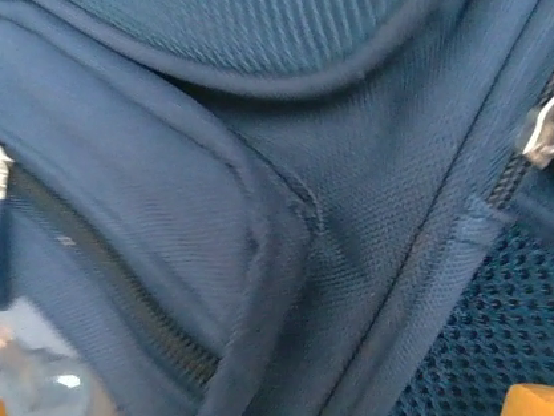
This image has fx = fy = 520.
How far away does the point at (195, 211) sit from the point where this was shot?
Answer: The camera depth at the point at (195, 211) is 113 millimeters.
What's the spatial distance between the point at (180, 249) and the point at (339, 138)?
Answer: The straight-line distance between the point at (180, 249) and the point at (339, 138) is 42 millimeters.
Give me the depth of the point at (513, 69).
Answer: In camera coordinates, the point at (513, 69) has a depth of 95 millimeters.
